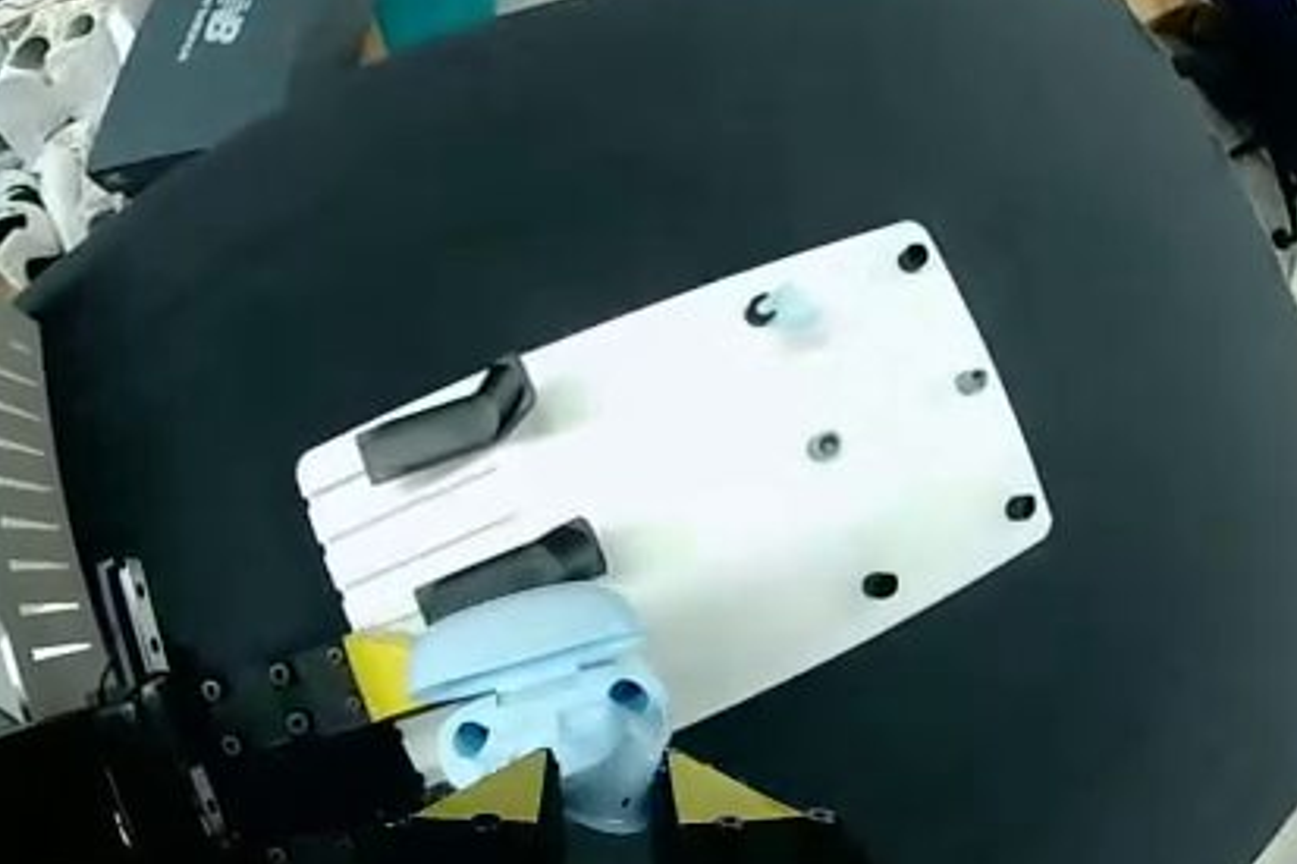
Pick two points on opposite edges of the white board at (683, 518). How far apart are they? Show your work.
Actual span ≈ 15.7 cm
Opposite edges: (598, 327), (759, 688)
Span in pixels = sqrt((759 - 598)^2 + (688 - 327)^2) = 395 px
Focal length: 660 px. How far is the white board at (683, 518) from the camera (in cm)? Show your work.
Depth = focal length * actual span / span in pixels = 660 * 15.7 / 395 = 26.2 cm
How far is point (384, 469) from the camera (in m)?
0.227
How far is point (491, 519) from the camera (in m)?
0.251
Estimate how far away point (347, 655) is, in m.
0.132
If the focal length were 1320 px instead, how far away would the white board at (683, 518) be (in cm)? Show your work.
Depth = focal length * actual span / span in pixels = 1320 * 15.7 / 395 = 52.5 cm
